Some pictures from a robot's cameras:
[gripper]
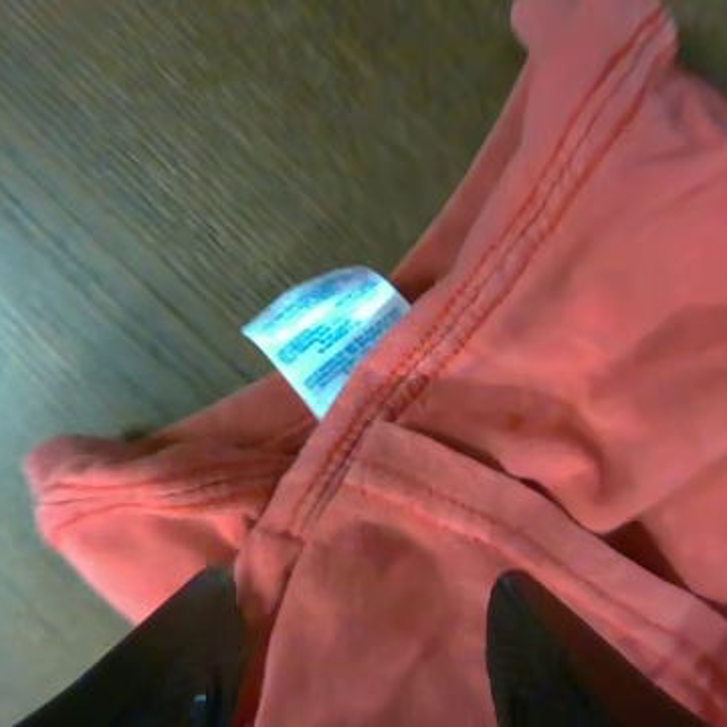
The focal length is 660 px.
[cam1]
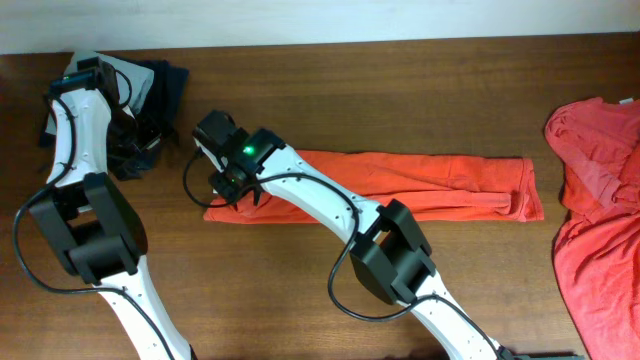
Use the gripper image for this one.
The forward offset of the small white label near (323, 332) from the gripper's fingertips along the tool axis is 66 millimeters.
